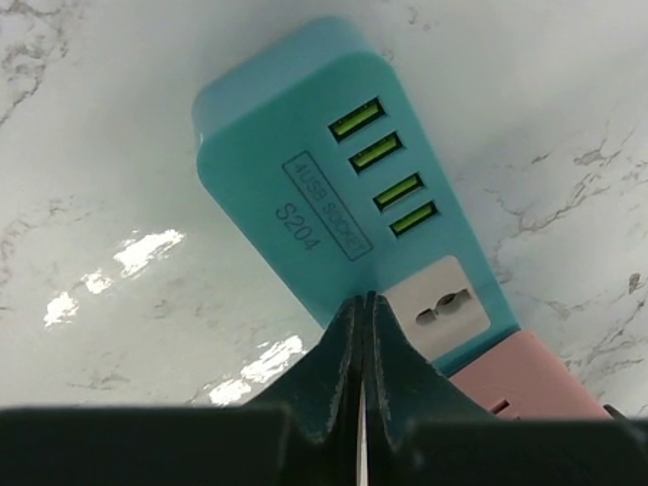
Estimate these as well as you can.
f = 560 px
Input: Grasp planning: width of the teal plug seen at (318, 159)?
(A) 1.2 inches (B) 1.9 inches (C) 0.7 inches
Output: (B) 1.9 inches
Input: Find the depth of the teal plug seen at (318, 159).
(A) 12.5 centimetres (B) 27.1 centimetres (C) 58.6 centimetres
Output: (A) 12.5 centimetres
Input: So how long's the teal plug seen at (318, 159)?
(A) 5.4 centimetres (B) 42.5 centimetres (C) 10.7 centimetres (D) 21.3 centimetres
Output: (C) 10.7 centimetres
